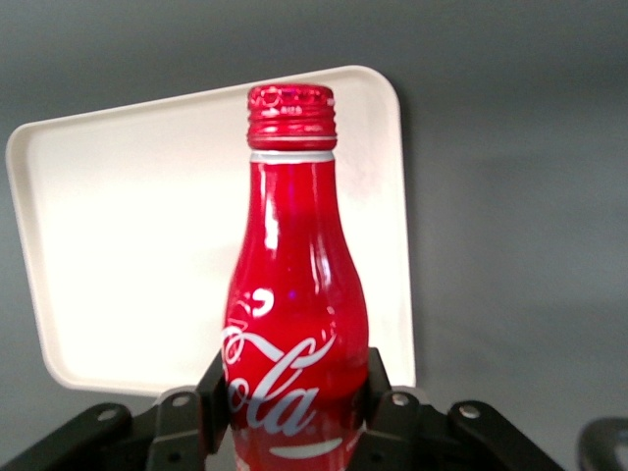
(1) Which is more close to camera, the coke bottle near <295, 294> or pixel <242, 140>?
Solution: coke bottle near <295, 294>
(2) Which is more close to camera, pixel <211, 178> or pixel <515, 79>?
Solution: pixel <515, 79>
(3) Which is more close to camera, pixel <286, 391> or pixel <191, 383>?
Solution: pixel <286, 391>
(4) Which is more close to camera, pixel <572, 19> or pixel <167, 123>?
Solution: pixel <572, 19>
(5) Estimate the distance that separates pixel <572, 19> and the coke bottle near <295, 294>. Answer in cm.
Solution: 27.4
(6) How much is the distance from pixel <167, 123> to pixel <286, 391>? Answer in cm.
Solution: 28.9
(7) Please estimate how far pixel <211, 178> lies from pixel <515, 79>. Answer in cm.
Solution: 24.5
